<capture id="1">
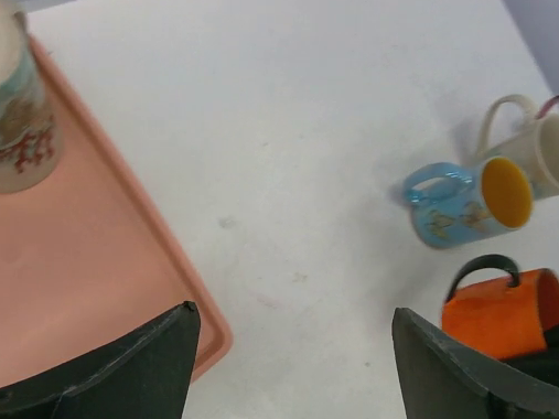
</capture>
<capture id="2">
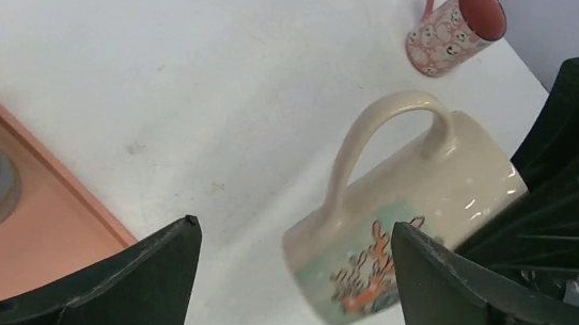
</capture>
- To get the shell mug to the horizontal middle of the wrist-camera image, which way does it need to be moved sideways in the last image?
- left
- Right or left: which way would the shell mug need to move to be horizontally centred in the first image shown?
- left
